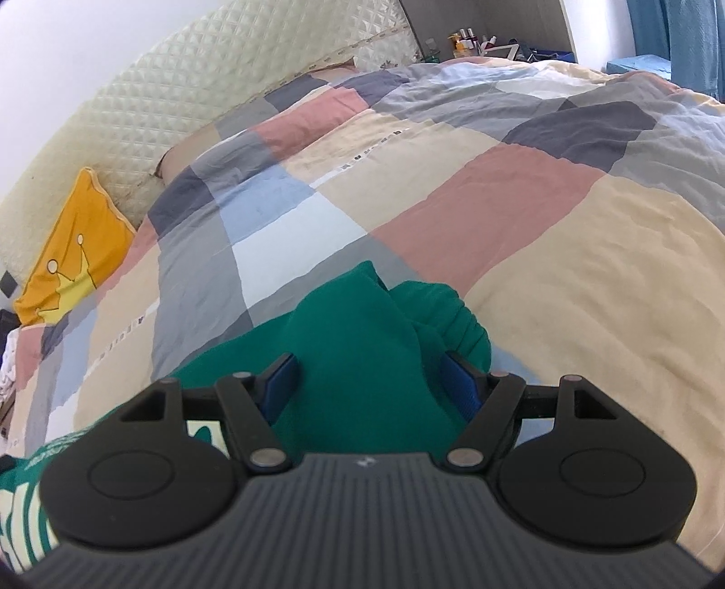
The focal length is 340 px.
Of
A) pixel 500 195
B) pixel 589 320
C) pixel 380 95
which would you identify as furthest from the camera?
pixel 380 95

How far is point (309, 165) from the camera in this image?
637 mm

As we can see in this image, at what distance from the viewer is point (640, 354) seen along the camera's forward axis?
0.156 meters

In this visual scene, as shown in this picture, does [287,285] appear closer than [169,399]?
No

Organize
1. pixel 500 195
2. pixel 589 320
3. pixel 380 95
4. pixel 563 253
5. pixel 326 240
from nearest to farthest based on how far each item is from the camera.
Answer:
pixel 589 320
pixel 563 253
pixel 500 195
pixel 326 240
pixel 380 95

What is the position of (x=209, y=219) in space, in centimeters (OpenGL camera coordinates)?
(-32.7, 12.3, -63.4)

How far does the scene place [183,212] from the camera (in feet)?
2.223

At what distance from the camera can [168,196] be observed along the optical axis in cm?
69.2

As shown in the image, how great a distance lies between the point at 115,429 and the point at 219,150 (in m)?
0.776

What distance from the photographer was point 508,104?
466 millimetres

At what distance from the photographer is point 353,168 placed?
1.786ft

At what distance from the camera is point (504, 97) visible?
0.490m

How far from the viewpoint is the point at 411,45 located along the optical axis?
1.027 metres

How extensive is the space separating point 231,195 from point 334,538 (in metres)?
0.728

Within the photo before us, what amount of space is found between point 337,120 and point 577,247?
0.613m

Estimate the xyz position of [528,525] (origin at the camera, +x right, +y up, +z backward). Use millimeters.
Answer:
(25, -39, -38)

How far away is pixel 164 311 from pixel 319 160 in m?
0.402

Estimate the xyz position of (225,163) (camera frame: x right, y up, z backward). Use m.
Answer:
(-0.323, 0.264, -0.686)

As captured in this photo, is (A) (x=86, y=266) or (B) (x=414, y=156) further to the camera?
(A) (x=86, y=266)

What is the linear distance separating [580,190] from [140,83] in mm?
1180

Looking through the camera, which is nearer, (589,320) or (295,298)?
(589,320)

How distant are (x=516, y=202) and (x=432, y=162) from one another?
169mm

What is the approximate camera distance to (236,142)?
2.266 ft
